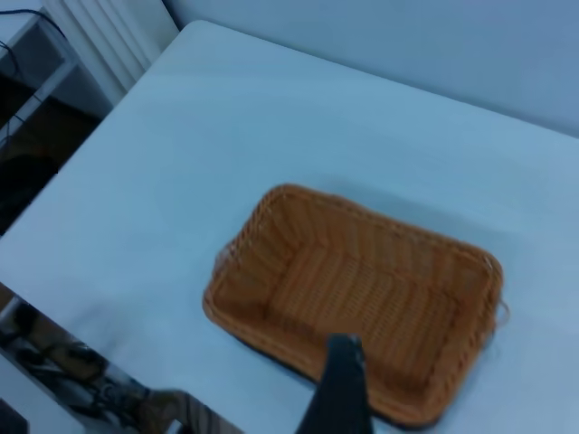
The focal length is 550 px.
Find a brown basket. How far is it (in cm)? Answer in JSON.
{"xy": [362, 299], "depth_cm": 71.8}
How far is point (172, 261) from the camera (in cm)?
82.1
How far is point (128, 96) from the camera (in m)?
1.000
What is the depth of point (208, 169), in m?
0.882
